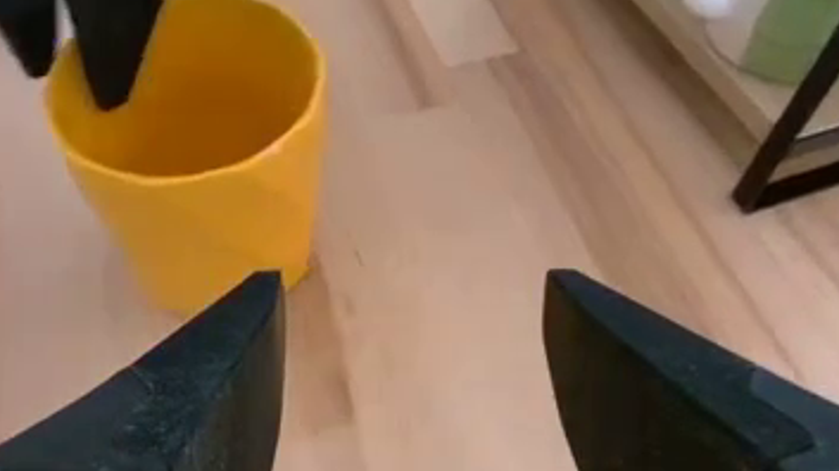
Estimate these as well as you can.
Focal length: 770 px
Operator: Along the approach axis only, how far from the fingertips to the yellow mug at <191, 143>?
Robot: 18.8 centimetres more.
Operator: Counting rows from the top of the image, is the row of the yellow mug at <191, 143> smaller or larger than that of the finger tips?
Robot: The row number is smaller for the yellow mug at <191, 143>.
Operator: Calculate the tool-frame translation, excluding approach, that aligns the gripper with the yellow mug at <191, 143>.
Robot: Go 7.4 centimetres left and 4.3 centimetres down.
